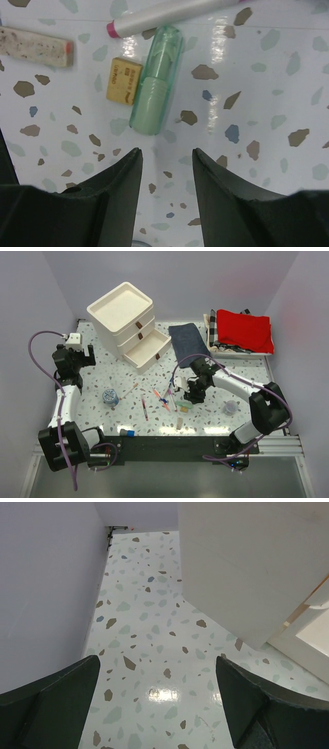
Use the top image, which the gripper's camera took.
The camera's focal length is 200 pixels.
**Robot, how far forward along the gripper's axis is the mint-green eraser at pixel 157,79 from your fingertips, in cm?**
About 4.3 cm.

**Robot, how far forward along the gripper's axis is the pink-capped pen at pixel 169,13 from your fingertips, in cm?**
About 6.3 cm.

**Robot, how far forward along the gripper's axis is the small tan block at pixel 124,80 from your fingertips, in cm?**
About 4.4 cm.

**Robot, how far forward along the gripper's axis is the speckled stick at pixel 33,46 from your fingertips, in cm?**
About 5.8 cm.

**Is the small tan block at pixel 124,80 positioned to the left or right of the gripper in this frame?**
Left.

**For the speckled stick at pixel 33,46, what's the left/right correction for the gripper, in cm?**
9.8 cm to the left.

